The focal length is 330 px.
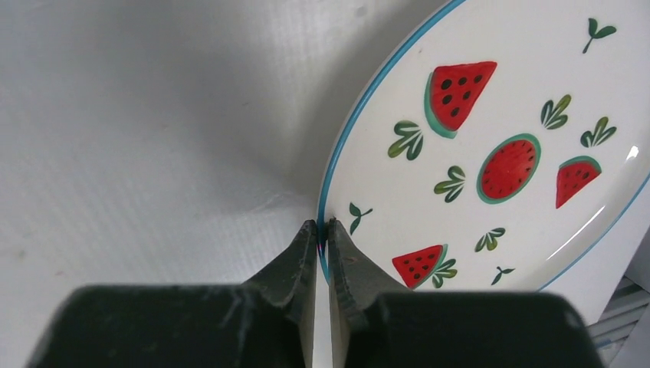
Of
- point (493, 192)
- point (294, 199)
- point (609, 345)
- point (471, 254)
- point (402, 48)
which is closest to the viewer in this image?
point (402, 48)

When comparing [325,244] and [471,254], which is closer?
[325,244]

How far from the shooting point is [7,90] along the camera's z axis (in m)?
0.11

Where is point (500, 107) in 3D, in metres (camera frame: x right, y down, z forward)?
(0.087, -0.039, 0.164)

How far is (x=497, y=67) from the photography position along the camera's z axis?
0.498 ft

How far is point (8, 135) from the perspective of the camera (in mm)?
117

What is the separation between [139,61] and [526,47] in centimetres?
16.5

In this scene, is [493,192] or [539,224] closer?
[493,192]

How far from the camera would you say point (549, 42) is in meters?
0.15

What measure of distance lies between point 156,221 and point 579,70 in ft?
0.72

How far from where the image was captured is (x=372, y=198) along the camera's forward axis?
16.3cm

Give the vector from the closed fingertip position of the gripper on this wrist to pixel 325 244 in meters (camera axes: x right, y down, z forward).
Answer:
(0.001, 0.002, -0.036)

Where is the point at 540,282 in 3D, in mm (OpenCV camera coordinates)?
(160, 71, 245)

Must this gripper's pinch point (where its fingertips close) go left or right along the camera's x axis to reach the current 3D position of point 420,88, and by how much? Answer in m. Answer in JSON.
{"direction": "right", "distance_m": 0.043}

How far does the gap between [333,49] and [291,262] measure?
8.7 centimetres

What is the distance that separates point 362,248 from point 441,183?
55 mm

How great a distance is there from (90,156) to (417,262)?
173mm

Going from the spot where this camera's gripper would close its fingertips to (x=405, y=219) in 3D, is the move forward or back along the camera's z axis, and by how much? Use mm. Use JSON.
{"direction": "forward", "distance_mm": 29}

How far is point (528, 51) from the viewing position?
0.501ft

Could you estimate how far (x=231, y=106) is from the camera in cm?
13.3

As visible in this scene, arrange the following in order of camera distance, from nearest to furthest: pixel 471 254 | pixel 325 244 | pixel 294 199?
pixel 325 244 → pixel 294 199 → pixel 471 254

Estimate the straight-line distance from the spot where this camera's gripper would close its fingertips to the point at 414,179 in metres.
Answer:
0.06

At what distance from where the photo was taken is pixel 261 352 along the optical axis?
3.6cm

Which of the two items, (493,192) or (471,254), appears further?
(471,254)

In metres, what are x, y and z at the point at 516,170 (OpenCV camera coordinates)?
(0.110, -0.009, 0.190)

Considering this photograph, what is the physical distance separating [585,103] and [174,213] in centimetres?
22.0

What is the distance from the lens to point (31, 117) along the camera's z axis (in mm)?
116
